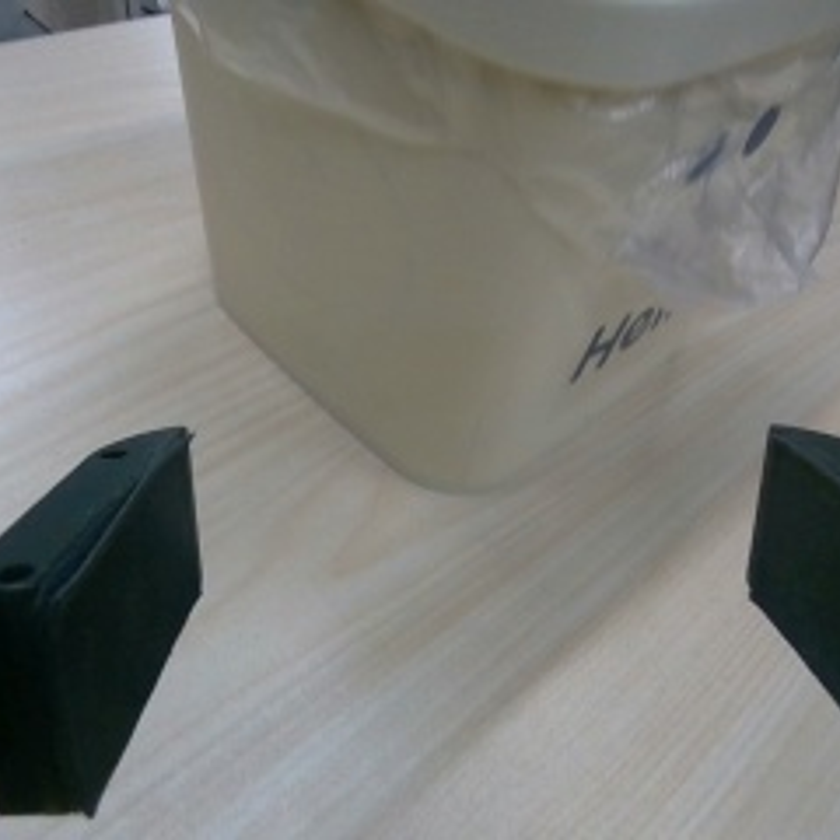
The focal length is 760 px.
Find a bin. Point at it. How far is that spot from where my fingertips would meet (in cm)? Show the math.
Where the fingertips would meet: at (484, 471), depth ~ 11.4 cm
Bin: at (432, 264), depth ~ 17.6 cm
Ahead = object depth - fingertip depth = 17.6 - 11.4 = 6.2 cm
Right of the fingertips ~ -0.7 cm
Down from the fingertips ~ -4.4 cm
Total distance = sqrt(ahead**2 + right**2 + down**2) = sqrt(6.2**2 + (-0.7)**2 + (-4.4)**2) = 7.6 cm
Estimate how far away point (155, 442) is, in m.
0.088
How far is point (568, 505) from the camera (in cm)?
23.8
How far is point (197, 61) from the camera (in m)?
0.201
